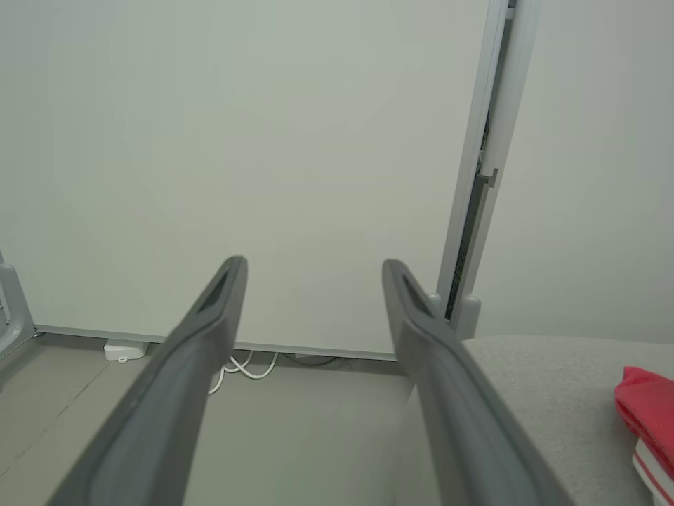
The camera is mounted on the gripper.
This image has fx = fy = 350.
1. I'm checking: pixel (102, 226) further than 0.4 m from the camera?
Yes.
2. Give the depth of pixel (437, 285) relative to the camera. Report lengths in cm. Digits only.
71.3
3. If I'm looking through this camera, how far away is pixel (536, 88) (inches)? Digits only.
22.0
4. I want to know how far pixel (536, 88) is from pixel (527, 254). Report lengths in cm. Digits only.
29.5
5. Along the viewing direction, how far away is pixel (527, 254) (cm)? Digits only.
67.6
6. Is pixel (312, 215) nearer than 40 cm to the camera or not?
No.
